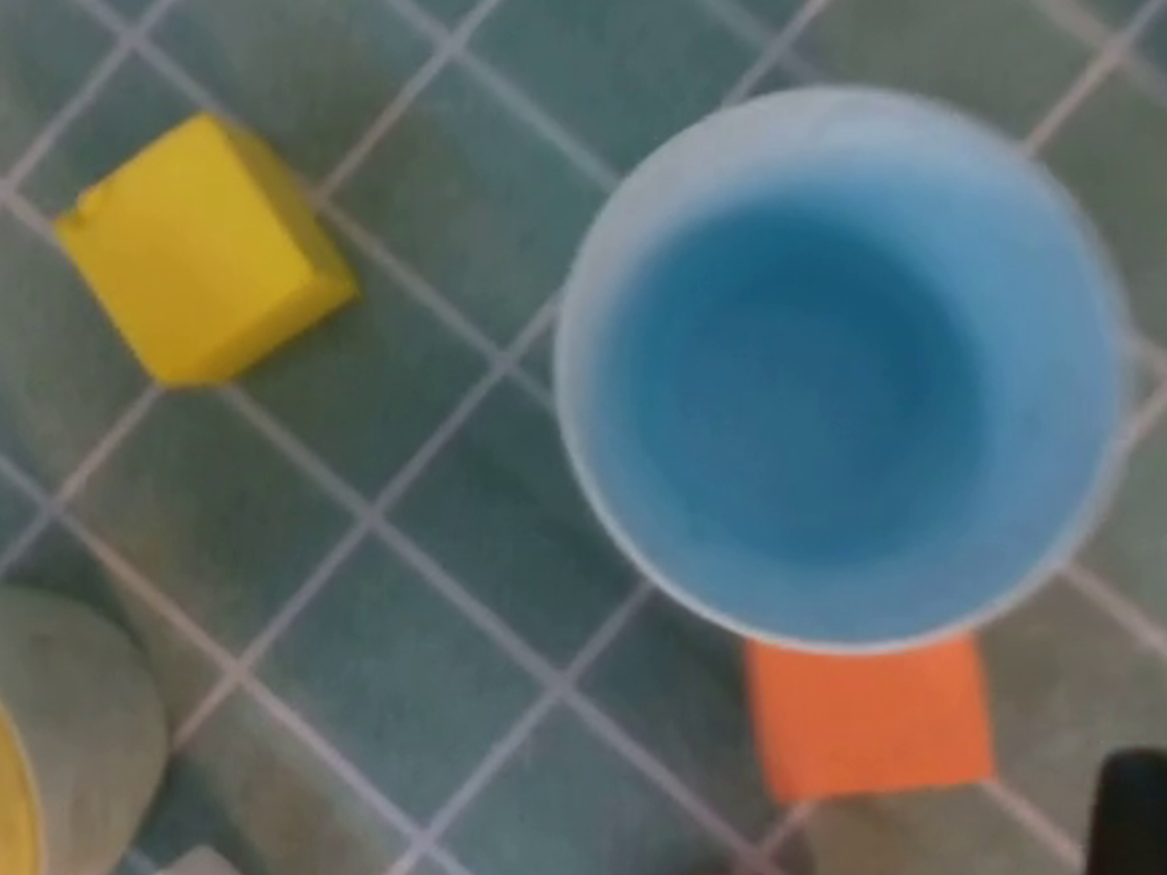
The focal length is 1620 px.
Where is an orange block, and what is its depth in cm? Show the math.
Pixel: (897, 720)
Endpoints: (756, 723), (985, 701)
Span in the image = sqrt((985 - 756)^2 + (723 - 701)^2) = 230 px
Real span ≈ 3.7 cm
Depth = focal length * real span / span in the image = 1620 * 3.7 / 230 = 26.1 cm
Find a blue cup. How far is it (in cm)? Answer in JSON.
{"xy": [843, 371], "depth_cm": 29.8}
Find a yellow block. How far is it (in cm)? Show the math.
Pixel: (205, 256)
Endpoints: (140, 155), (269, 349)
Span in the image = sqrt((269 - 140)^2 + (349 - 155)^2) = 233 px
Real span ≈ 4.1 cm
Depth = focal length * real span / span in the image = 1620 * 4.1 / 233 = 28.5 cm
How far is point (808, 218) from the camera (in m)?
0.285
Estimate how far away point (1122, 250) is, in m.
0.301
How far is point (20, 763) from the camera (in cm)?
22.0
